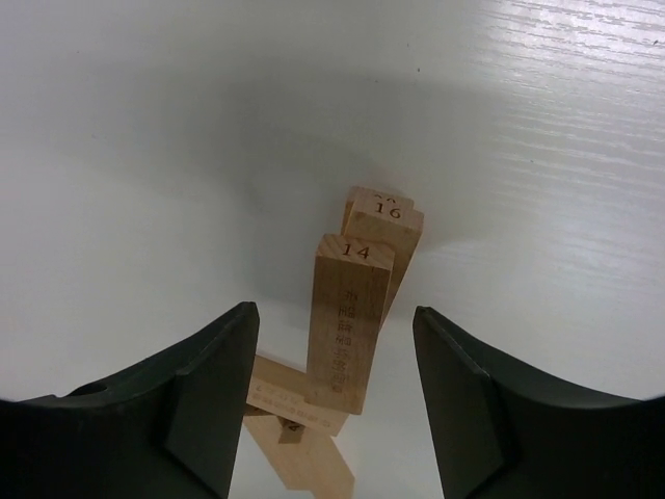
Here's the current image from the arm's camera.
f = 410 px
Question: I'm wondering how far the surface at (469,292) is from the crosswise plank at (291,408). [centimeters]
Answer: 11.5

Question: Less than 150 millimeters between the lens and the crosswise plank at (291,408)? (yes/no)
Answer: no

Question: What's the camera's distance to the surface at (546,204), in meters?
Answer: 0.149

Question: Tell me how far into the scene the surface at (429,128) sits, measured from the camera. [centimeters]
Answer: 14.3

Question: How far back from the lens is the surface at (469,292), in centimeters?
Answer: 17.5

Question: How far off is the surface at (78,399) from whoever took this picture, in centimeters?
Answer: 6.3

